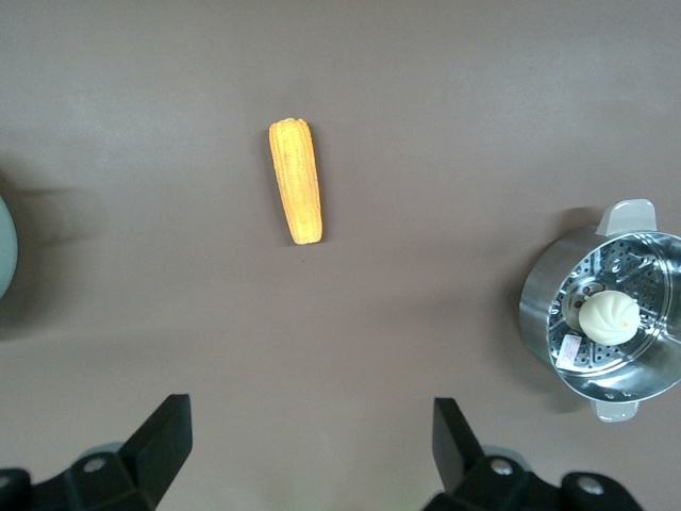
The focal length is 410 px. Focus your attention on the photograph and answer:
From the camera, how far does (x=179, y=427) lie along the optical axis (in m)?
0.140

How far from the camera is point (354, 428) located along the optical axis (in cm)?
63.3

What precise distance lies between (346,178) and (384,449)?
16.67 inches

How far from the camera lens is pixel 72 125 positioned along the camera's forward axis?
510 millimetres

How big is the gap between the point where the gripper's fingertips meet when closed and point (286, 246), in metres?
0.412

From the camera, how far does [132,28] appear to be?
491 mm

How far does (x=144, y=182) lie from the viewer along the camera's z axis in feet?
1.742

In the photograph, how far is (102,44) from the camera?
49.2cm

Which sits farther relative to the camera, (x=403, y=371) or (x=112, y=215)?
(x=403, y=371)

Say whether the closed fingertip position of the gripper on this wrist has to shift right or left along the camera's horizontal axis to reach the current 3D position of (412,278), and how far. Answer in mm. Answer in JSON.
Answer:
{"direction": "right", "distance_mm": 109}

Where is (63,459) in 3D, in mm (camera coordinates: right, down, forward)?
(-418, 302, 609)

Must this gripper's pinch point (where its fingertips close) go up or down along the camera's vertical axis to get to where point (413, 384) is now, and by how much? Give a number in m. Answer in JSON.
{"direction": "down", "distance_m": 0.134}

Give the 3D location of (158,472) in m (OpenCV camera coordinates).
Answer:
(-0.056, 0.065, 0.123)

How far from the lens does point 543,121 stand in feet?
1.805

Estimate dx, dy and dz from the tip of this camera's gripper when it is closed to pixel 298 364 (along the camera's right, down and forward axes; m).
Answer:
(-0.055, 0.097, 0.439)

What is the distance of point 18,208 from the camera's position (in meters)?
0.527

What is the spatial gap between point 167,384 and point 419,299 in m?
0.386

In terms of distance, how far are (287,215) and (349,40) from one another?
0.759 feet

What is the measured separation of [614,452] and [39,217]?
93.7 centimetres

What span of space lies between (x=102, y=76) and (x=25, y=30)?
94 mm

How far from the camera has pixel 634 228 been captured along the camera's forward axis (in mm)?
537

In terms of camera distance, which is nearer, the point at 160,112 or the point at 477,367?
the point at 160,112

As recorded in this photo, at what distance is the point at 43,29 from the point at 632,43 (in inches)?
29.08

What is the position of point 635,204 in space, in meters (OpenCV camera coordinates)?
(0.380, -0.068, 0.529)

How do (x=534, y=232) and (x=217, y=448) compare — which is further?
(x=217, y=448)
